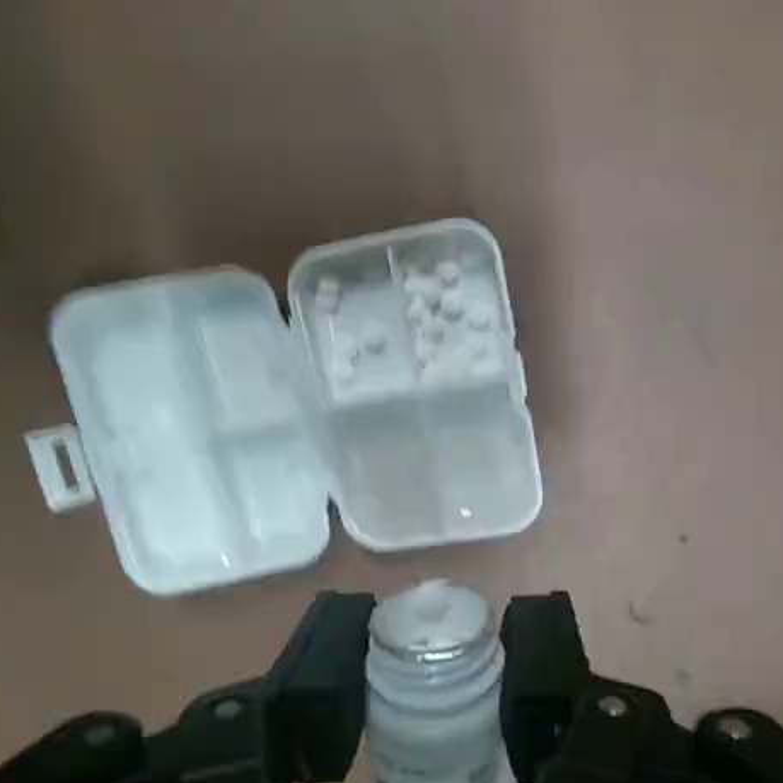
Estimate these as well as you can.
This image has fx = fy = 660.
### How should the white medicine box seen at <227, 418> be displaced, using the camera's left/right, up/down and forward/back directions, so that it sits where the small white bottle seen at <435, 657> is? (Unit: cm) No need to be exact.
right by 8 / down by 4 / back by 12

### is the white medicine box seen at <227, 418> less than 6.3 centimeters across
No.

